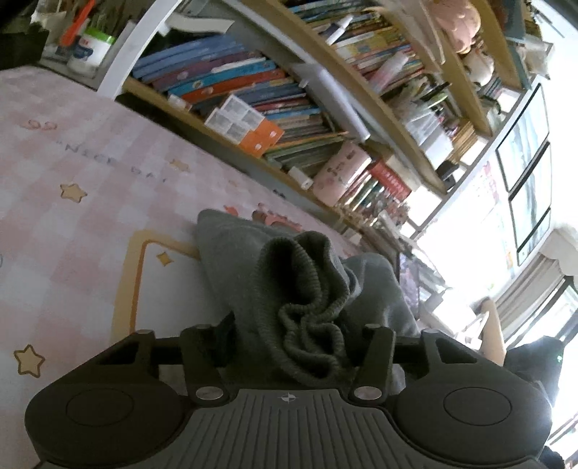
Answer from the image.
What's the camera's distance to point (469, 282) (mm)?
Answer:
I'd say 2063 millimetres.
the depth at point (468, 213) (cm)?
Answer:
The depth is 138.1 centimetres.
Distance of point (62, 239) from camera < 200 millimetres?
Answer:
yes
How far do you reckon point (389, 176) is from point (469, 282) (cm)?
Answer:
192.1 centimetres
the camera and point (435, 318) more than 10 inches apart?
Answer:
yes
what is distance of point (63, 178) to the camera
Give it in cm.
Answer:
15.8 centimetres or so.
